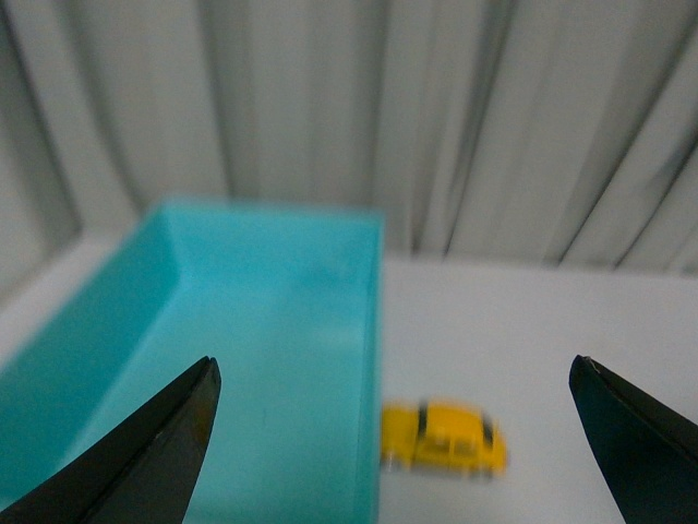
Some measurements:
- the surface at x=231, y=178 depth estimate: 20.7 in
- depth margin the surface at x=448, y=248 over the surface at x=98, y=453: 20.1 in
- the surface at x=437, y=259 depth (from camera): 22.7 in
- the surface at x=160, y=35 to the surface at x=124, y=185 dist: 7.8 in
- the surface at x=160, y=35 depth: 16.4 in
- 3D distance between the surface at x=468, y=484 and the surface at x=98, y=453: 12.5 in
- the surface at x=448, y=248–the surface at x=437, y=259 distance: 0.8 in
